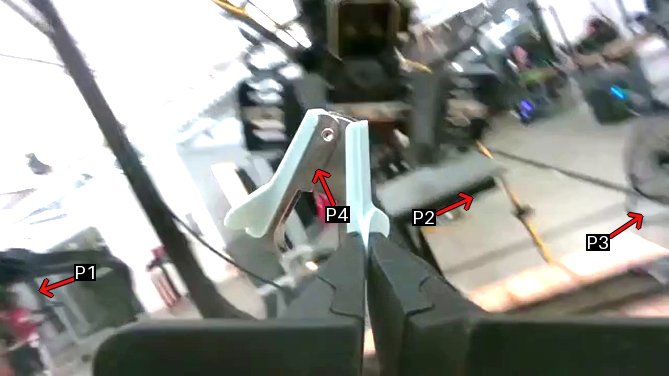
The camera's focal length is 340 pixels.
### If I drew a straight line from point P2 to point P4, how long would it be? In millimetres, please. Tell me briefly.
1014 millimeters or so.

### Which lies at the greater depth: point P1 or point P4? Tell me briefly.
Farther: point P1

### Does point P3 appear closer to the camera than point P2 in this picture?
Nope.

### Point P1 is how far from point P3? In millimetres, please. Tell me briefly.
About 5311 millimeters.

